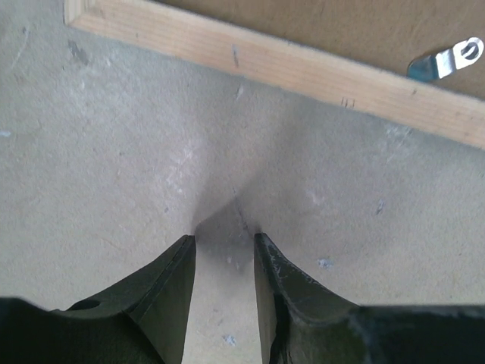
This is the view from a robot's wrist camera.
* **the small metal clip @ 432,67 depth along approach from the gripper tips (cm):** 2.1
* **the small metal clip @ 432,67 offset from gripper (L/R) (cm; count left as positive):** -7.2
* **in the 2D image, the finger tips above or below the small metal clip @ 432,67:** below
